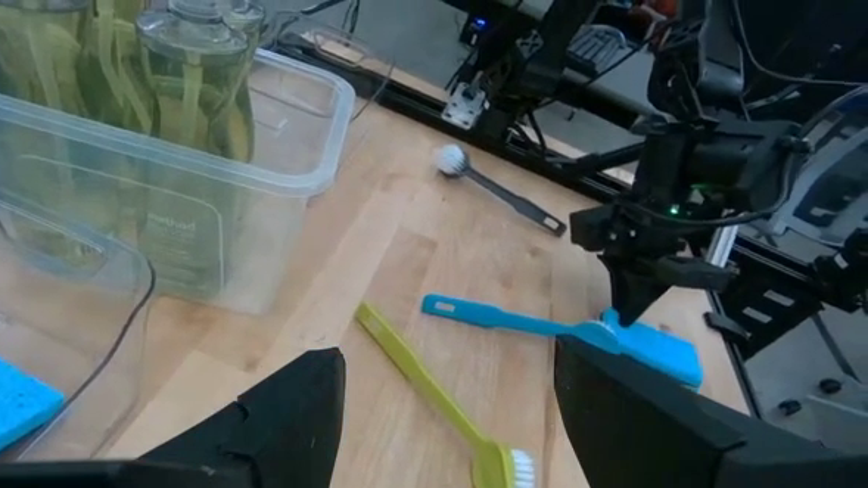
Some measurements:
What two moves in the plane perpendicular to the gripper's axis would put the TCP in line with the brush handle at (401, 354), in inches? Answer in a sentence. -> Aligning the claw with the brush handle at (401, 354) in gripper coordinates takes 0.4 inches left and 5.7 inches down.
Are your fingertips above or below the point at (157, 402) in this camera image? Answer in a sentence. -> In the camera image, the fingertips are above the point at (157, 402).
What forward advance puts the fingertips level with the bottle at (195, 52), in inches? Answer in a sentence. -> In the gripper's forward direction, the gap from the tips to the bottle at (195, 52) measures 7.6 inches.
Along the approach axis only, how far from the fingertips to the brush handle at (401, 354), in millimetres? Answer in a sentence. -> The fingertips would draw level with the brush handle at (401, 354) after a forward move of 250 millimetres.
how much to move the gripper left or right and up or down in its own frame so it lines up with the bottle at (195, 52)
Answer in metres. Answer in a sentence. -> The in-plane displacement from the gripper axis to the bottle at (195, 52) amounts to 0.126 metres left and 0.079 metres up.
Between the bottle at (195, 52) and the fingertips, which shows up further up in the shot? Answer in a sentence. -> The bottle at (195, 52) is further up in the shot.
